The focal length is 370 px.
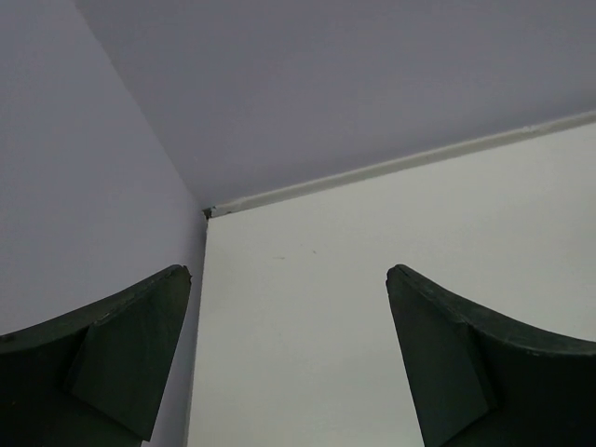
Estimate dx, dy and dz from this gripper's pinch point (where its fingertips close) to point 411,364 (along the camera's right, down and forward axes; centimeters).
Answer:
(4.3, 2.9, -2.8)

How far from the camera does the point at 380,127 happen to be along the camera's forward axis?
0.638m

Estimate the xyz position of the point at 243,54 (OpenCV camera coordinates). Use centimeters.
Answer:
(-8.4, -25.5, 53.1)

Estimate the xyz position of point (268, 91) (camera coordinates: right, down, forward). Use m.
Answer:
(-0.050, -0.216, 0.574)

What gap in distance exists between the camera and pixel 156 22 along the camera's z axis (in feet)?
1.609

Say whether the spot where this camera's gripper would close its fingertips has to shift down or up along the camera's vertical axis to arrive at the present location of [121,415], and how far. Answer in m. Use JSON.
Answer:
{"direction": "down", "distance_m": 0.032}

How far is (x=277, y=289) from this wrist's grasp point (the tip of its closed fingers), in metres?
0.383

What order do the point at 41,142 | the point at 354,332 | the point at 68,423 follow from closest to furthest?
the point at 68,423 < the point at 41,142 < the point at 354,332

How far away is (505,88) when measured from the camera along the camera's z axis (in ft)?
1.993

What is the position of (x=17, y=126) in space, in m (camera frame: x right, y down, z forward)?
(-0.256, -0.093, 0.326)

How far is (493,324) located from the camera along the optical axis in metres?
0.083

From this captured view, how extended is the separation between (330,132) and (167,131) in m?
0.276

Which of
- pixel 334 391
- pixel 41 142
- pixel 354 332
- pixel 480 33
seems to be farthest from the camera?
pixel 480 33

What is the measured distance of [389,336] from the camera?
17.24 inches

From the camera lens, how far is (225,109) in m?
0.587

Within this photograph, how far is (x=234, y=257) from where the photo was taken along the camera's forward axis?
588 mm

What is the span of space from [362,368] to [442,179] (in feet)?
1.135

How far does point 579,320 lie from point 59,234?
1.810ft

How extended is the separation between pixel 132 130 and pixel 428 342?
542 millimetres

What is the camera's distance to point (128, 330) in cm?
9.6

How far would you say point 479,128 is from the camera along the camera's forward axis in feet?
2.160

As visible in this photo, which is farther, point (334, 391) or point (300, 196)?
point (300, 196)

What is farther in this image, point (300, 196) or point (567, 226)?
point (300, 196)

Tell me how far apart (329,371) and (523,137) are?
538 millimetres

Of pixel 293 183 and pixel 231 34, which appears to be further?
pixel 293 183

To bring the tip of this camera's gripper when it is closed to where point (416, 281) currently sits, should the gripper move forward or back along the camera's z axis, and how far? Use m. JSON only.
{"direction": "back", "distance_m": 0.030}

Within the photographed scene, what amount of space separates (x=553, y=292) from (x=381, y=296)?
201 mm
